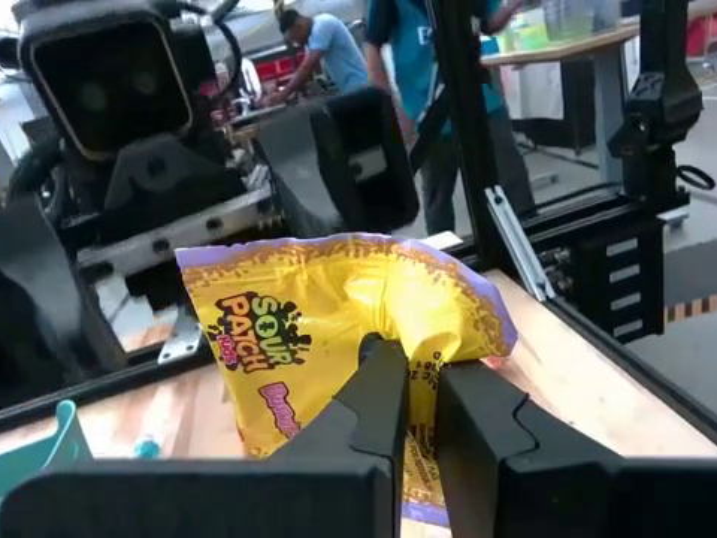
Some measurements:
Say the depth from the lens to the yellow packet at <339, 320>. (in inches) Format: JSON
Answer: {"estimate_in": 4.3}
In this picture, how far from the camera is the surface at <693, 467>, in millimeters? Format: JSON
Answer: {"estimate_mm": 34}
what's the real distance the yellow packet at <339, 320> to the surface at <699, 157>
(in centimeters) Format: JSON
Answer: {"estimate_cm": 375.7}
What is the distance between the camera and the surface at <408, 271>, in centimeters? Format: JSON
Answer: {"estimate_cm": 10.3}
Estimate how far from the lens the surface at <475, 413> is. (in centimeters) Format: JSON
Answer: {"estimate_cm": 6.9}
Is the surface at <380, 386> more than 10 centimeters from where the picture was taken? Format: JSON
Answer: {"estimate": false}
